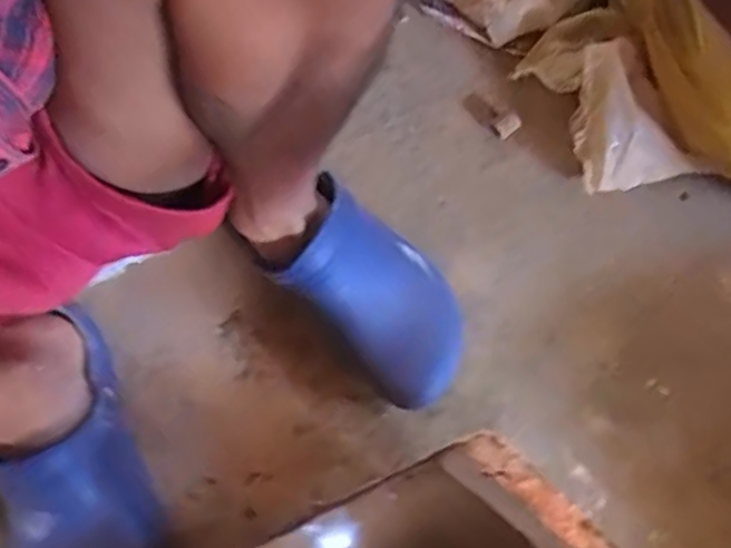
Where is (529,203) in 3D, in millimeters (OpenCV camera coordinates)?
(153, -66, 628)

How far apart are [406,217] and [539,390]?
20.0cm

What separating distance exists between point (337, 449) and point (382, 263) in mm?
172

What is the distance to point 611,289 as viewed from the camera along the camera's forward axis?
2.045ft

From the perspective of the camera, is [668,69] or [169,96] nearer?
[169,96]

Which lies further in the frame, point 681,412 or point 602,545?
point 681,412

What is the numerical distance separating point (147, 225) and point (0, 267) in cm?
10.1

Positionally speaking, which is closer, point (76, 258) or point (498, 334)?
point (76, 258)

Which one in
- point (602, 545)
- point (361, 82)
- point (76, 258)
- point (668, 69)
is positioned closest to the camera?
point (361, 82)

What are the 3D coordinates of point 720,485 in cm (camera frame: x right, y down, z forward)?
(30.7, 18.3, 58.3)

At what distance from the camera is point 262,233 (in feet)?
1.639

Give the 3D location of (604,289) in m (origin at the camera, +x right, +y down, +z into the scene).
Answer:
(0.221, 0.014, 0.622)

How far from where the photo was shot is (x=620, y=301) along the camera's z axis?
0.622 metres

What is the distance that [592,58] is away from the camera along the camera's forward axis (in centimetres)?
58.3

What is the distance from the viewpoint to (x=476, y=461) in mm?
448

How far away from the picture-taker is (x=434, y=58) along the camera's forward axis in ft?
2.132

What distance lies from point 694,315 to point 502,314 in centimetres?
18.2

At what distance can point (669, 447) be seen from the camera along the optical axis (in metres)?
0.593

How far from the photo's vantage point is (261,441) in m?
0.586

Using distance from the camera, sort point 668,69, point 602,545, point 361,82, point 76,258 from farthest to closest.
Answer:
point 668,69
point 76,258
point 602,545
point 361,82

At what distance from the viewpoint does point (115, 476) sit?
523mm

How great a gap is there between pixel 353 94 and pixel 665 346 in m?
0.436

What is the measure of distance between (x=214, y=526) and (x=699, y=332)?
0.466m
